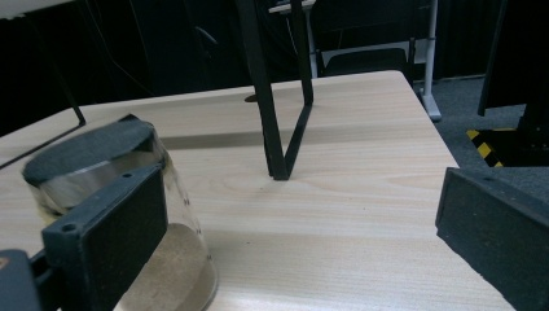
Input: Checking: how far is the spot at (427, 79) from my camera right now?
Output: 174.5 centimetres
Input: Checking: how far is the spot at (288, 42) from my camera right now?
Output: 220.1 centimetres
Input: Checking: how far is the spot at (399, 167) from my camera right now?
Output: 25.0 centimetres
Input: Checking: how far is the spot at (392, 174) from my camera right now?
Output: 24.3 centimetres
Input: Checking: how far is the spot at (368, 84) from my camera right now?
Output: 46.4 centimetres
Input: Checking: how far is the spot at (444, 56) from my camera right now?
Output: 196.8 centimetres
